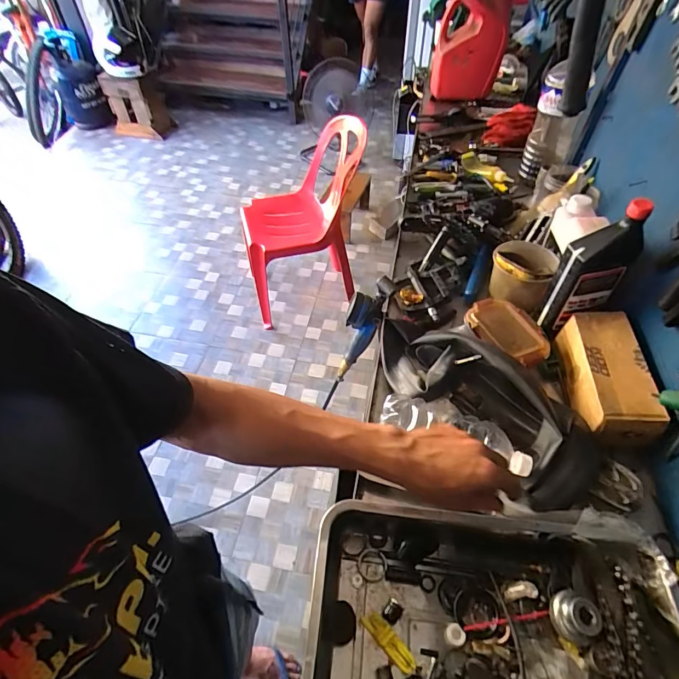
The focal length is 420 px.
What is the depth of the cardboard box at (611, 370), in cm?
67.1
